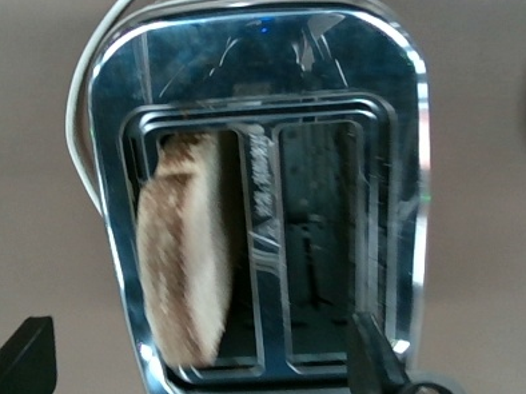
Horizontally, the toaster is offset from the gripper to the right.
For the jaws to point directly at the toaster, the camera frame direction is up.
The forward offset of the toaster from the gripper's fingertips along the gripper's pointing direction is two inches.
